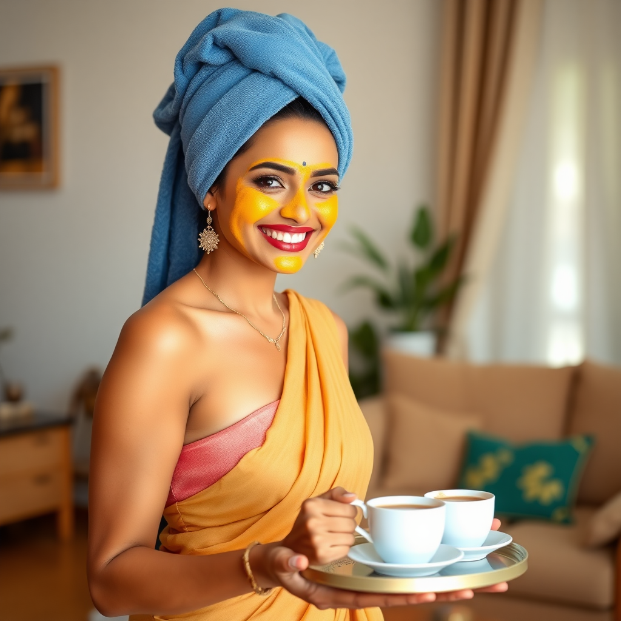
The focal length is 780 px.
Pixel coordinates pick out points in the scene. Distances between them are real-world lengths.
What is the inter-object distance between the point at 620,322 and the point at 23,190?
10.2 ft

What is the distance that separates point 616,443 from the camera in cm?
298

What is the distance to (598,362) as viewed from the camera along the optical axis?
11.1ft

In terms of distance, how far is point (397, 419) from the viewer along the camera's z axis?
3.22 metres

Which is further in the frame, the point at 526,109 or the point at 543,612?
the point at 526,109

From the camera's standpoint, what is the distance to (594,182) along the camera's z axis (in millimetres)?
3584

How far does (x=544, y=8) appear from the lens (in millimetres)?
3615

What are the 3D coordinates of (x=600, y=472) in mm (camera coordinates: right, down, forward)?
(1111, 619, 2980)

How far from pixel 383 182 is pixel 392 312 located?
67 centimetres

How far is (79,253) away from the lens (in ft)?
13.7

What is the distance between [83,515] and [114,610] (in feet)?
12.2

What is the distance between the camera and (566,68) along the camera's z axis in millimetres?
3605

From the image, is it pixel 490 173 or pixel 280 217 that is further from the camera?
pixel 490 173

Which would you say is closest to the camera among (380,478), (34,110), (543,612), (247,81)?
(247,81)

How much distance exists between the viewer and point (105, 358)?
4.19m

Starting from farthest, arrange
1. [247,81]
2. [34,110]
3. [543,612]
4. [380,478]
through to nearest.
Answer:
1. [34,110]
2. [380,478]
3. [543,612]
4. [247,81]

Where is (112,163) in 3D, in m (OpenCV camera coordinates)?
(-0.94, -0.70, 3.70)

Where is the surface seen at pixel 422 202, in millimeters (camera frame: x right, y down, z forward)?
(569, -547, 3959)

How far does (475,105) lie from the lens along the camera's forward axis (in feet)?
12.2

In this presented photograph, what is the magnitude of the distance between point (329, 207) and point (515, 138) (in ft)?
8.85

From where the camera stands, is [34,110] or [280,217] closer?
[280,217]

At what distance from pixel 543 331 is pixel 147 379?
3.04 metres

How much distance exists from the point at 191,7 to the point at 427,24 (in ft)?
8.18
